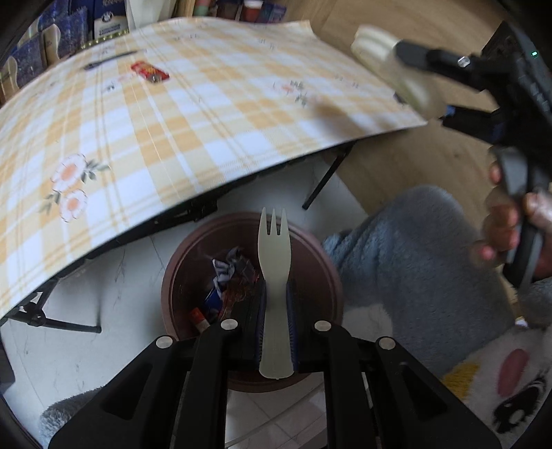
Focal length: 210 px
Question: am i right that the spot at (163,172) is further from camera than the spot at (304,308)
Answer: yes

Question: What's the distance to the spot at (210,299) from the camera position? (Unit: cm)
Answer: 36.1 cm

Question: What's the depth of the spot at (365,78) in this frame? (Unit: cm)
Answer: 41.0 cm

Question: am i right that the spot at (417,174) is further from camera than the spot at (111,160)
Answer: yes

